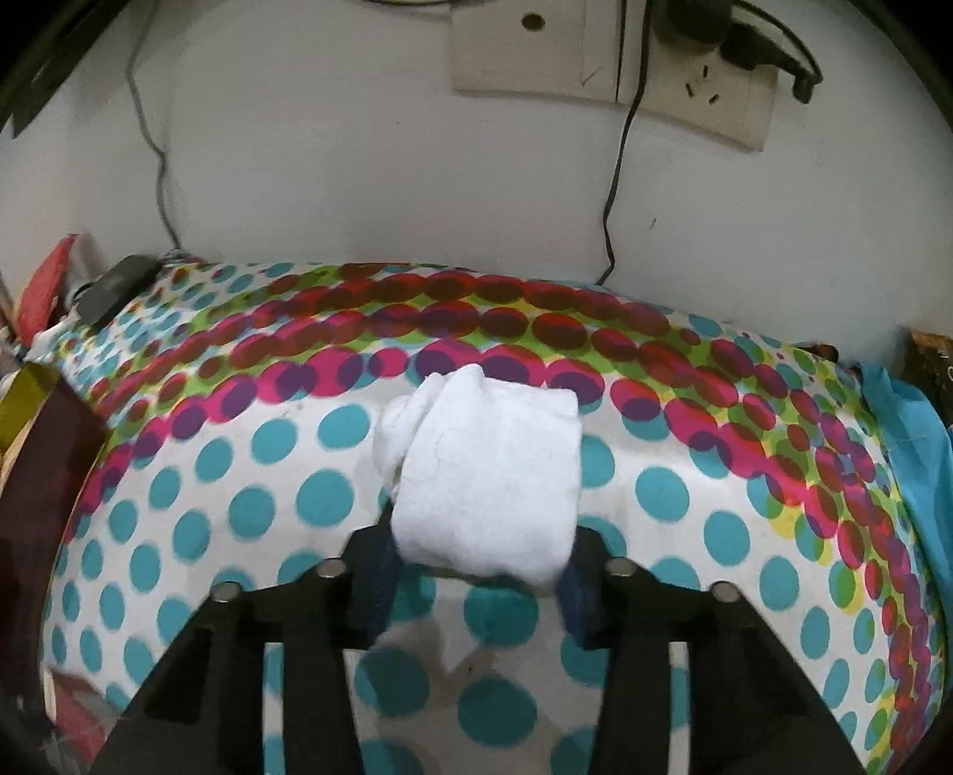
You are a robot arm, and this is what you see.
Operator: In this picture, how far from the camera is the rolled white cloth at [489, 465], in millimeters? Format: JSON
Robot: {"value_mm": 94}
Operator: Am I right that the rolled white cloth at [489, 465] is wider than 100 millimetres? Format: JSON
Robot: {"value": false}
